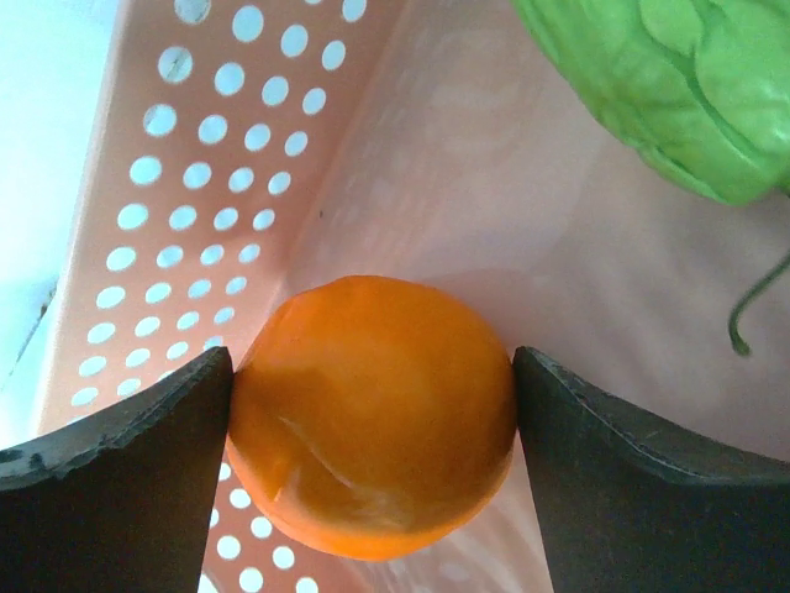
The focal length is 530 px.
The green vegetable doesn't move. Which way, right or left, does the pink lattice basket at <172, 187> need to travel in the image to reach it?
right
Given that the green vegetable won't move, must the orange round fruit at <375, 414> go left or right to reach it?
right
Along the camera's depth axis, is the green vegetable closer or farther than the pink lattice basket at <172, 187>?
closer
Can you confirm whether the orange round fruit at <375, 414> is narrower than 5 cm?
No.
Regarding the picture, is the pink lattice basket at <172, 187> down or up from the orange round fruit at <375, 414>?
up
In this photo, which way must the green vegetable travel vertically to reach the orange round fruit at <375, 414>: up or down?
down
